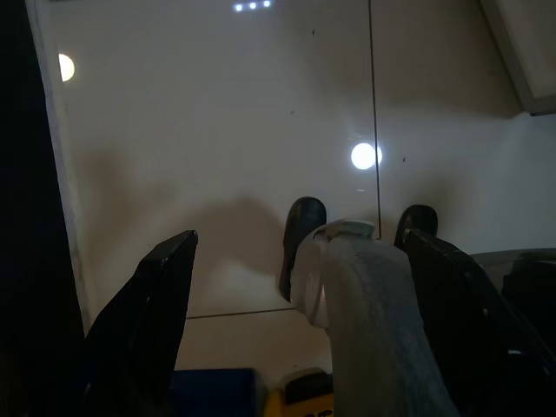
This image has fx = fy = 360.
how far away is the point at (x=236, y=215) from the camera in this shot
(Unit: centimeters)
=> 65.9 cm
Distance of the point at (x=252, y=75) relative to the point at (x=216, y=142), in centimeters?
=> 13.7 cm
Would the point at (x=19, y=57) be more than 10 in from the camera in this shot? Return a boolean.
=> True
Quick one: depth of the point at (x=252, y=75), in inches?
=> 25.3 in
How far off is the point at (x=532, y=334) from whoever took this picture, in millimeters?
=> 67 mm
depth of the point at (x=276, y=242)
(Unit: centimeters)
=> 67.1 cm
